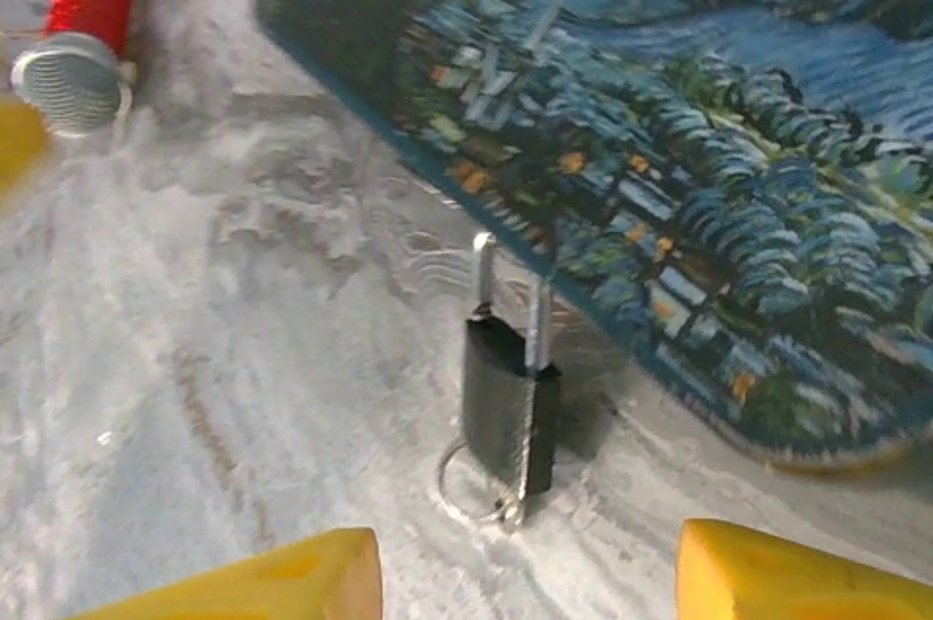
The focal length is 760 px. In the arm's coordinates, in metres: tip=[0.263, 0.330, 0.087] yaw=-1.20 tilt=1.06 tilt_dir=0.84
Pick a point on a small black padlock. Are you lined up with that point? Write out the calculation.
Small black padlock: pixel (510, 402)
Spot straight below the gripper: (760, 585)
Gap right in the image ≈ -0.035 m
Gap up in the image ≈ 0.036 m
Image right, in the arm's axes = (cos(yaw), sin(yaw)) = (cos(-1.20), sin(-1.20)) = (0.362, -0.932)
Image up, in the arm's axes = (-sin(yaw), cos(yaw)) = (0.932, 0.362)
Move = gap right · image right + gap up · image up = -0.035 · (0.362, -0.932) + 0.036 · (0.932, 0.362) = (0.021, 0.046) m
Target = tip + move = (0.263, 0.330) + (0.021, 0.046) = (0.284, 0.376) m
Length of the move = √(0.021² + 0.046²) = 0.051 m
Lined up (within 0.02 m)? 0.051 ≥ 0.02, so no
